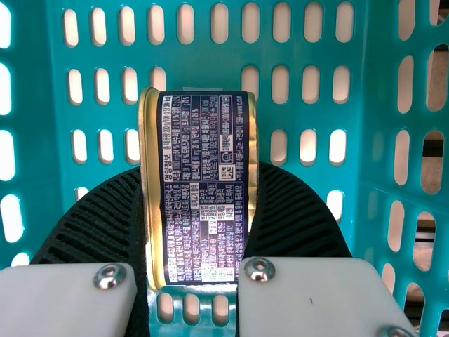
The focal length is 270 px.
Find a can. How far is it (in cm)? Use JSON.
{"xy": [198, 135], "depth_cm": 11.6}
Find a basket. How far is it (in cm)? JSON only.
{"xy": [335, 69], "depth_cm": 16.4}
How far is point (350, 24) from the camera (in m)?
0.160
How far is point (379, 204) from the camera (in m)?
0.152
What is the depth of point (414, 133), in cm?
12.6
